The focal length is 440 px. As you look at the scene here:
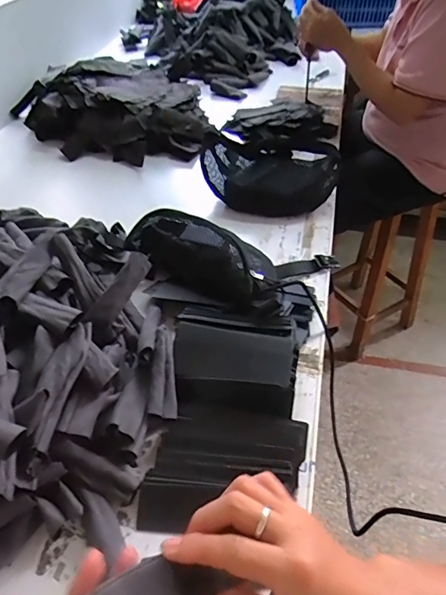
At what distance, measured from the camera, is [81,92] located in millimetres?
1054

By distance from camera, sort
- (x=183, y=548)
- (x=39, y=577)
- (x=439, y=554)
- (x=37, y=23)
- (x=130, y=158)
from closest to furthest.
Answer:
1. (x=183, y=548)
2. (x=39, y=577)
3. (x=130, y=158)
4. (x=439, y=554)
5. (x=37, y=23)

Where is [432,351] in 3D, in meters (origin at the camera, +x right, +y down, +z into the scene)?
(0.763, 0.194, 1.612)

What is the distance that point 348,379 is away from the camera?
1506 millimetres

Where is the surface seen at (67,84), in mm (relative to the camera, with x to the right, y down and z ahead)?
(-381, -520, 1083)

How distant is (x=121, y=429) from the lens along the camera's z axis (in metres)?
0.49

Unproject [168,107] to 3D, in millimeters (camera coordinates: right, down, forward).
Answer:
(-131, -452, 1055)

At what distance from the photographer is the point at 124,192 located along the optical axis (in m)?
0.98

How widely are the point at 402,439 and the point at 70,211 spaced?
117.3 cm

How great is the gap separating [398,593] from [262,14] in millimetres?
1611

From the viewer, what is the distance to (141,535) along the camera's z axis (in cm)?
45.7

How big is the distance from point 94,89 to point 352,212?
0.72 m

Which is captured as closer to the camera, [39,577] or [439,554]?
[39,577]

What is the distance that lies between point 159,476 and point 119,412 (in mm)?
84

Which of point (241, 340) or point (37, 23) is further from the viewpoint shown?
point (37, 23)

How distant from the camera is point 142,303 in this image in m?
0.68

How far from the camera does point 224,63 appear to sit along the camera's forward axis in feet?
4.37

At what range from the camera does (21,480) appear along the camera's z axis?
42.4 centimetres

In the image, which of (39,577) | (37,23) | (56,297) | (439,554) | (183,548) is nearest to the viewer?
(183,548)

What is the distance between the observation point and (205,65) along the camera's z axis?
1318 millimetres

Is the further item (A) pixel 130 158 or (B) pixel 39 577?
(A) pixel 130 158

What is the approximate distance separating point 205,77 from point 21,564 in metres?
1.27

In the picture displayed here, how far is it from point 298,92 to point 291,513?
3.844 ft
